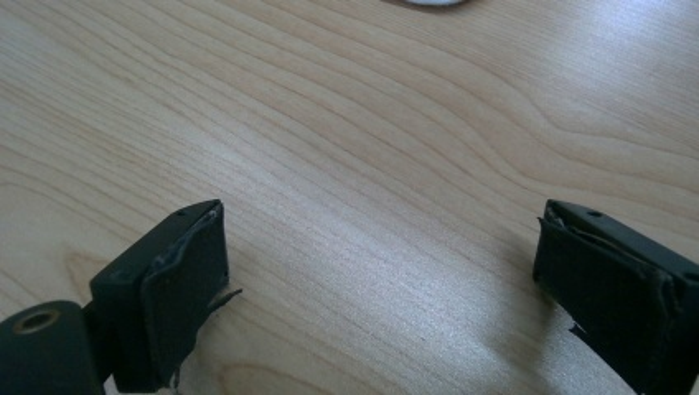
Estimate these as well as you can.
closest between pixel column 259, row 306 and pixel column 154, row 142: pixel column 259, row 306
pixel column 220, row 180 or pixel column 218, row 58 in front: pixel column 220, row 180
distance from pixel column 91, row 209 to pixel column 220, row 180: 40 millimetres
